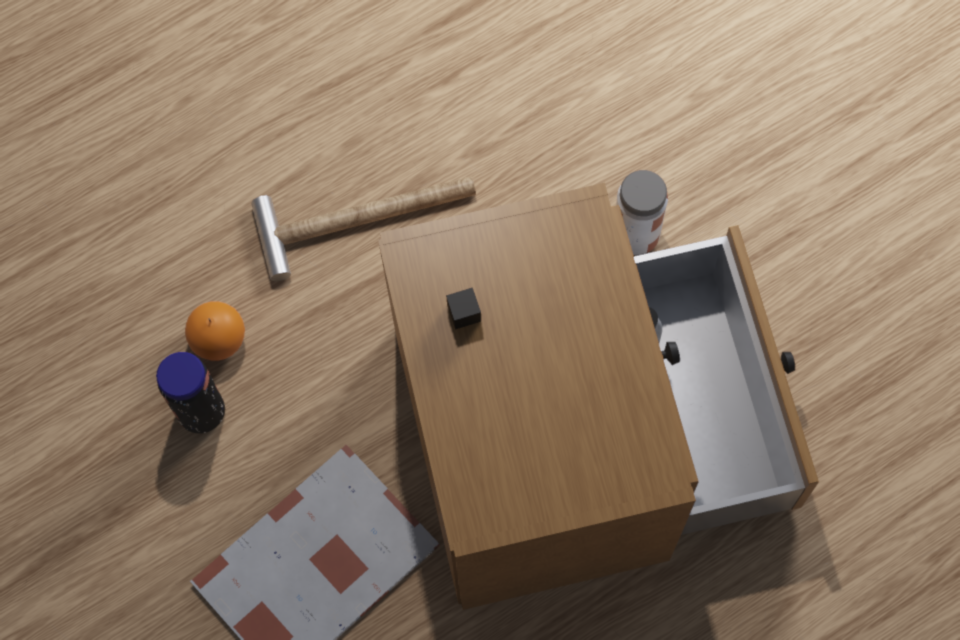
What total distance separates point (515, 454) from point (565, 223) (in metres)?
0.268

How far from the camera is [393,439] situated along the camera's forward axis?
81.90 inches

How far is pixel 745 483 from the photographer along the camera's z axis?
2036 millimetres

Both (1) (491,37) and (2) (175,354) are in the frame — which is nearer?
(2) (175,354)

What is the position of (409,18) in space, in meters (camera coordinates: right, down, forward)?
(-0.096, -0.409, 2.282)

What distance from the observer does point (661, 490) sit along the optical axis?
1.745 meters

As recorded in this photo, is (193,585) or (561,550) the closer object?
(561,550)

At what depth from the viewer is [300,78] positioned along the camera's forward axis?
2254mm

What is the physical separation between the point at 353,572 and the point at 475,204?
0.505m

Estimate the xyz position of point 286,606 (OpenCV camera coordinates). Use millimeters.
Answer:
(-230, 341, 2002)

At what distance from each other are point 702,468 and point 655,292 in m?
0.234

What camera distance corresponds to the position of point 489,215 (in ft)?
6.080

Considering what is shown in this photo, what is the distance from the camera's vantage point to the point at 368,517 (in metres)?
2.037

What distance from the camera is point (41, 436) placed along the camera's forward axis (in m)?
2.088

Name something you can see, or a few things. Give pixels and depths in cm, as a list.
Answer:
- hammer (343, 219): 215.6 cm
- jar (190, 392): 194.9 cm

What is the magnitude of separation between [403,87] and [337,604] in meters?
0.697

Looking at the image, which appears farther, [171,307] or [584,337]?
[171,307]

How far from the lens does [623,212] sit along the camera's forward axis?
2053 millimetres
